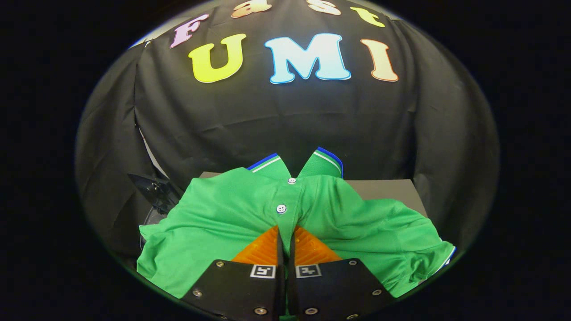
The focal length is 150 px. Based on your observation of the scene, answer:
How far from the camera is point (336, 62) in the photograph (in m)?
0.45

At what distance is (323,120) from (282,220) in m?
0.60

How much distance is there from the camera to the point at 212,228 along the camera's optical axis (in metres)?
0.14

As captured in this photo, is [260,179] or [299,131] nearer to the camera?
[260,179]

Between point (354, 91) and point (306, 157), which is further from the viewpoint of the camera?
point (306, 157)

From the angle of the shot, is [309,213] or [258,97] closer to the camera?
[309,213]

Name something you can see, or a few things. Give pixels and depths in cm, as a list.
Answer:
- green polo shirt (223, 214): 15.4 cm

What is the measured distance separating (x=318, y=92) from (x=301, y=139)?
0.27 meters

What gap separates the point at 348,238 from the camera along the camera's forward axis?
0.12 metres

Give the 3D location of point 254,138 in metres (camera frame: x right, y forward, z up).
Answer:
(-0.169, 0.690, 0.155)

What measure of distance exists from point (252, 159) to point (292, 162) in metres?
0.21

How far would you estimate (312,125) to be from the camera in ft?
2.13

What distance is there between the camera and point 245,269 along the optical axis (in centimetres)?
6.2

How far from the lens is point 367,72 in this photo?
17.86 inches

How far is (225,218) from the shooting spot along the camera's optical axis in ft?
0.50

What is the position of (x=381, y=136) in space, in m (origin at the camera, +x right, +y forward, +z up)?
(0.482, 0.644, 0.179)

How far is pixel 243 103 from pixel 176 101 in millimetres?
395

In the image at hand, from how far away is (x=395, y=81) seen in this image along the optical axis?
0.44 meters
